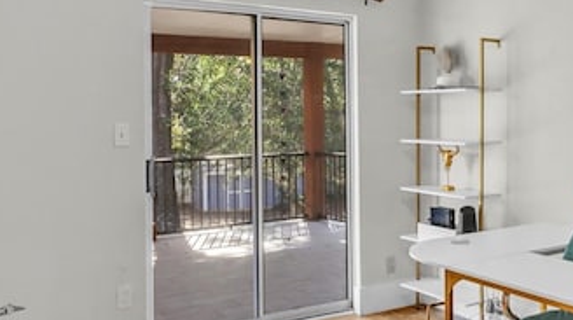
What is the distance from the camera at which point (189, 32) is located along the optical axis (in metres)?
3.77

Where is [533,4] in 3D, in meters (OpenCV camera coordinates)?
(1.48, -0.93, 3.59)

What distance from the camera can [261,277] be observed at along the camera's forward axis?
4.08 metres

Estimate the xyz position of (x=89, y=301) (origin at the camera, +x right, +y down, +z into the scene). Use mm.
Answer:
(-1048, 751, 3420)

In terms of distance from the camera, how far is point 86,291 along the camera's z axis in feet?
11.2

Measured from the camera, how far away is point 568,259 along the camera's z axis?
262 centimetres

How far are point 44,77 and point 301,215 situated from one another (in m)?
1.90

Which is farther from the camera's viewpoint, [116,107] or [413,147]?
[413,147]

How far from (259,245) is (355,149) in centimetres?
93

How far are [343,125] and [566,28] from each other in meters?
1.60

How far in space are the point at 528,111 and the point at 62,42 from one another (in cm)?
269

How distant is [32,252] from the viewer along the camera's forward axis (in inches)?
128

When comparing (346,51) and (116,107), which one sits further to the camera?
(346,51)

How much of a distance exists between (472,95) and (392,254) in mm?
1265

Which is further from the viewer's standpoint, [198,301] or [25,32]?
[198,301]

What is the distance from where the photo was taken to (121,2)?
3399 mm

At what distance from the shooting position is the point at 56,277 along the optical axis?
10.9 ft

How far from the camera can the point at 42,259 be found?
3.29m

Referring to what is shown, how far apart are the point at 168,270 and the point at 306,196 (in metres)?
1.04

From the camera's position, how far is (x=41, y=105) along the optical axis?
3229 millimetres

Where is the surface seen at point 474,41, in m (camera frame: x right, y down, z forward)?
(1.25, -0.79, 4.02)
